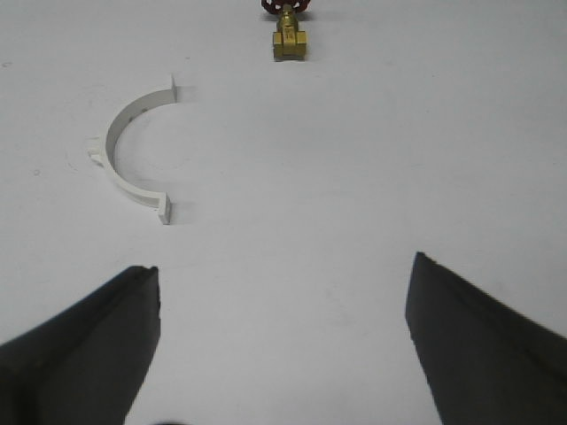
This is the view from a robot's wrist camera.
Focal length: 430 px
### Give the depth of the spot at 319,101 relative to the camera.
17 in

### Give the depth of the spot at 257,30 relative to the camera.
19 in

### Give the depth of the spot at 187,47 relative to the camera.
18 in

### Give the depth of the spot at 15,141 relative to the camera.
16 in

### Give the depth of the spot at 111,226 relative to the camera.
15 in

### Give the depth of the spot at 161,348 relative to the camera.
13 in

